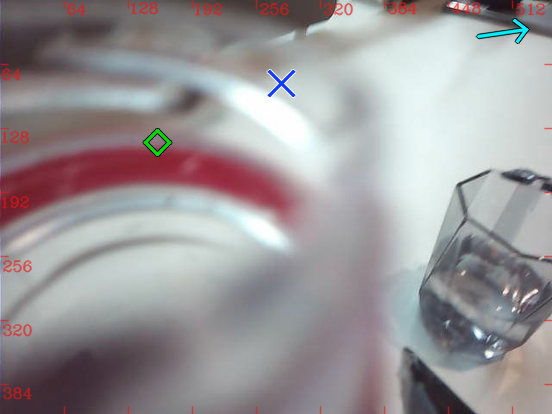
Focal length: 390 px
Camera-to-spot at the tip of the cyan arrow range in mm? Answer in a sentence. The camera sees the spot at the tip of the cyan arrow at a depth of 937 mm.
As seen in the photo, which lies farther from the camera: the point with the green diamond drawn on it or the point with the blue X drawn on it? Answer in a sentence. Between the point with the green diamond drawn on it and the point with the blue X drawn on it, the more distant from the lens is the point with the blue X drawn on it.
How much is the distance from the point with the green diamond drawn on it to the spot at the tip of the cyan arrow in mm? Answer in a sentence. The spot at the tip of the cyan arrow lies at a distance from the point with the green diamond drawn on it of about 947 mm.
